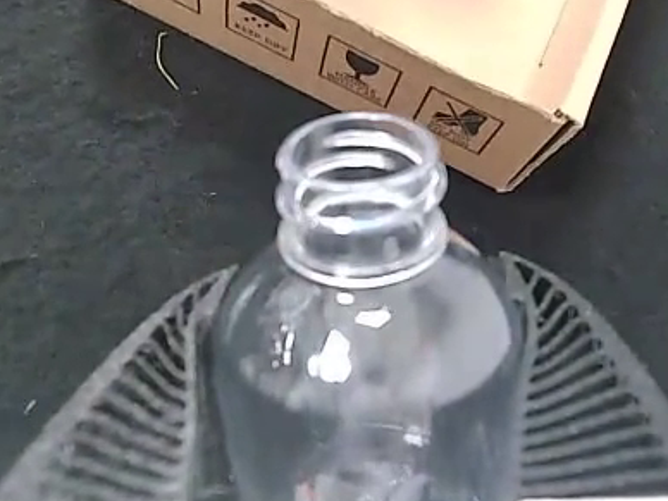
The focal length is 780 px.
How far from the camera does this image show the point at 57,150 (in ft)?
0.761

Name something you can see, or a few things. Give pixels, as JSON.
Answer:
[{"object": "uncapped bottle", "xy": [355, 296]}]

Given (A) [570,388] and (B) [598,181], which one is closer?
(A) [570,388]

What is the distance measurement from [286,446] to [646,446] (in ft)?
0.153

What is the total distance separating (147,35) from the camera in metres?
0.249

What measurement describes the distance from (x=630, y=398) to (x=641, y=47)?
0.218 meters

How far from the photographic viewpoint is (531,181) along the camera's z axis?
25.3 cm

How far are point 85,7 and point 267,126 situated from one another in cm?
7.0

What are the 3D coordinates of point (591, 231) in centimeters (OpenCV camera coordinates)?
(8.4, -0.6, 25.1)

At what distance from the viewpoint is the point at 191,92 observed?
0.245 metres

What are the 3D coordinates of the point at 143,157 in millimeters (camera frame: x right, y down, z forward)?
(-57, -28, 235)

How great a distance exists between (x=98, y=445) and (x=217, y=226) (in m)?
0.141

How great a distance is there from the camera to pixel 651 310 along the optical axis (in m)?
0.246

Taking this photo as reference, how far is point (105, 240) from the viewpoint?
22.6 cm

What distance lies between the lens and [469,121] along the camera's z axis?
8.47 inches

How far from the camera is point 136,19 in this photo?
0.821ft

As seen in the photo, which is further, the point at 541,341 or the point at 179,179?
the point at 179,179

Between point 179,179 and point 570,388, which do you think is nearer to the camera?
point 570,388
